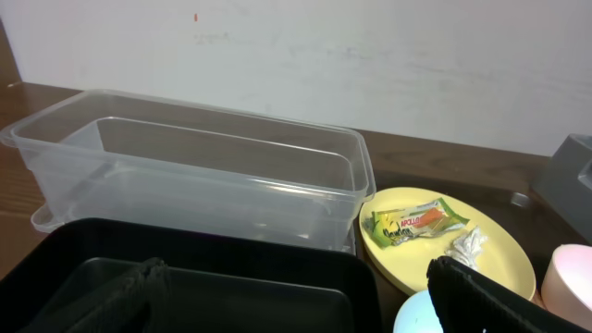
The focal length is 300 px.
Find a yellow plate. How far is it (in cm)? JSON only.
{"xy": [401, 260], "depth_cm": 32.5}
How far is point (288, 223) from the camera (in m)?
0.28
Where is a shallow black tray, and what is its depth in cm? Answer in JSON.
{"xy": [253, 286], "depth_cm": 27.4}
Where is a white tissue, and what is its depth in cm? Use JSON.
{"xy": [465, 250], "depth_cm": 33.7}
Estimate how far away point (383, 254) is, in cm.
32.8
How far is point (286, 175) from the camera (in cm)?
40.1
